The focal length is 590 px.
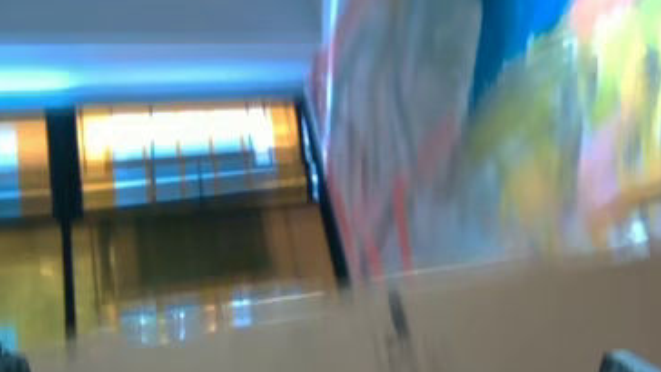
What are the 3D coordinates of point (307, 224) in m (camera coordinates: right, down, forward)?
(-0.109, 0.176, 2.766)

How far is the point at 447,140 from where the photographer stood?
1543mm

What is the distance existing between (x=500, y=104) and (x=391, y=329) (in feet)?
2.31

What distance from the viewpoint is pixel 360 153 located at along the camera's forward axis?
2.02m

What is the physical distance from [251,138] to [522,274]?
2.08m

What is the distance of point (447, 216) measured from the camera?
62.32 inches

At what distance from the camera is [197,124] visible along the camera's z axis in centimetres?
278.6

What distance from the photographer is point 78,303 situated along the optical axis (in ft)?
8.03

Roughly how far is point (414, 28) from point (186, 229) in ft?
4.89

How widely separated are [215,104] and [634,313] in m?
2.29

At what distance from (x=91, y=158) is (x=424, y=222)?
1658 millimetres

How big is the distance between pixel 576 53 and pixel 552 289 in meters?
0.49

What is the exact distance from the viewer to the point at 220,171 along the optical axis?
2750 millimetres

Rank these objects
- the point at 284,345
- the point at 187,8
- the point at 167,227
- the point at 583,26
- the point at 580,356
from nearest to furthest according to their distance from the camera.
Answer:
1. the point at 284,345
2. the point at 580,356
3. the point at 583,26
4. the point at 187,8
5. the point at 167,227

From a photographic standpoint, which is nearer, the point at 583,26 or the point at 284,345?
the point at 284,345

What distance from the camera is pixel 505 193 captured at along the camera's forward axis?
4.457 feet

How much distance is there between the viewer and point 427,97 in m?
1.60

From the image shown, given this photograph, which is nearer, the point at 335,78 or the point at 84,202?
the point at 335,78

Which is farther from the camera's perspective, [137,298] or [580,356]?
[137,298]

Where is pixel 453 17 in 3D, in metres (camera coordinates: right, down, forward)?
(0.300, -0.416, 1.454)

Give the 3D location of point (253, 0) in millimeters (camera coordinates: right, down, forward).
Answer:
(-338, -810, 2543)

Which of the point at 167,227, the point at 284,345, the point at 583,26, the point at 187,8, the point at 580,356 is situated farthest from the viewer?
the point at 167,227

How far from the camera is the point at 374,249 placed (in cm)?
199.3
